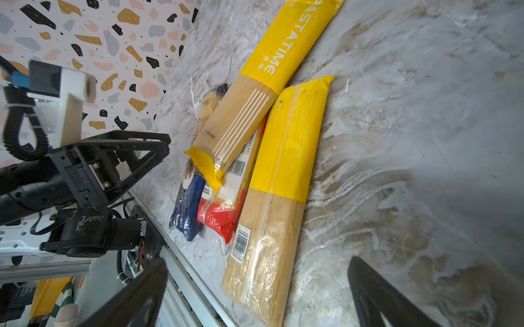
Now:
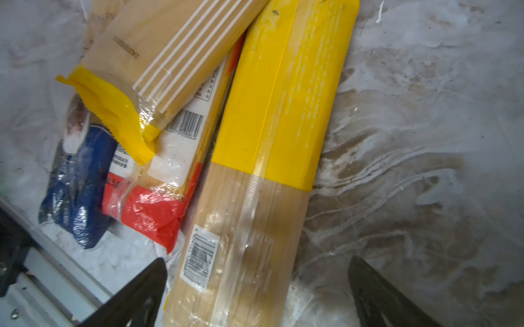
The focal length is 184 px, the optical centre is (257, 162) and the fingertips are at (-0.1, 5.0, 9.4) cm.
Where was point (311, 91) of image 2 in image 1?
[298, 142]
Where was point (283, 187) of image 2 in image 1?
[284, 199]
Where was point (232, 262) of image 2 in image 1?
[256, 246]
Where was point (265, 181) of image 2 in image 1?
[274, 196]
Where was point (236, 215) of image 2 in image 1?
[259, 217]
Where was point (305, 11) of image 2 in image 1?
[294, 99]
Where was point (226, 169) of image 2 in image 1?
[255, 191]
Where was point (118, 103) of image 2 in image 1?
[206, 161]
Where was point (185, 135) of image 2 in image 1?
[236, 174]
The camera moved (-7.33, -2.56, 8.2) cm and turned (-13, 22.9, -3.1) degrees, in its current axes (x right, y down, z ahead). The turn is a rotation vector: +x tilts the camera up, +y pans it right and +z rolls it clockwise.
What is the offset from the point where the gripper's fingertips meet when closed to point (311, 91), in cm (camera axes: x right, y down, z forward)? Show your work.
Match in image 1: (298, 142)
Lens distortion: small
Without the rotation = (298, 142) rotated by (13, -22.9, 3.1) degrees = (226, 98)
Shift in x = 226 - 311 = -85 px
Pixels from centre = 226 - 257 = -31 px
Depth = (focal length · move right - pixels from centre · move ahead) / shift = (184 · (-7.33) - (-31) · 8.2) / (-85) = (-1348.72 - (-254.2)) / (-85) = -1094.52 / (-85) = 12.9 cm
Right of the camera ≈ 3.8 cm
Down from the camera ≈ -4.6 cm
From the fingertips = (right, down, depth) - fingertips = (3.8, -4.6, 12.9) - (-0.1, 5.0, 9.4) = (3.9, -9.6, 3.5) cm
Would the fingertips close on that exact spot? no
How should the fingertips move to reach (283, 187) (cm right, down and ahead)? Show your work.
Match in image 1: (284, 199)
Lens distortion: small
Without the rotation = (284, 199) rotated by (13, -22.9, 3.1) degrees = (208, 156)
Shift in x = 208 - 283 = -75 px
Pixels from centre = 208 - 257 = -49 px
Depth = (focal length · move right - pixels from centre · move ahead) / shift = (184 · (-7.33) - (-49) · 8.2) / (-75) = (-1348.72 - (-401.8)) / (-75) = -946.92 / (-75) = 12.6 cm
Right of the camera = (x - centre x) · depth / focal length = (283 - 257) · 12.6 / 184 = 1.8 cm
Down from the camera = (y - centre y) · depth / focal length = (187 - 162) · 12.6 / 184 = 1.7 cm
From the fingertips = (right, down, depth) - fingertips = (1.8, 1.7, 12.6) - (-0.1, 5.0, 9.4) = (1.9, -3.3, 3.2) cm
Would the fingertips close on that exact spot? no
